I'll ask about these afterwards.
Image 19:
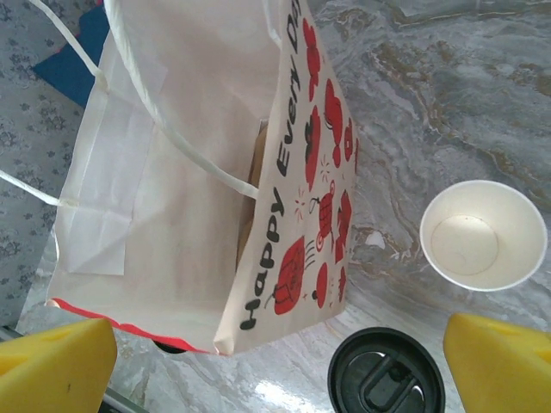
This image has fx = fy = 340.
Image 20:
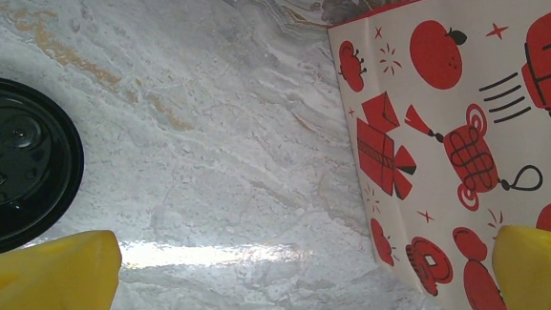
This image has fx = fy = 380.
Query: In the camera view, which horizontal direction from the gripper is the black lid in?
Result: left
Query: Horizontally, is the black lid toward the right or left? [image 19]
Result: right
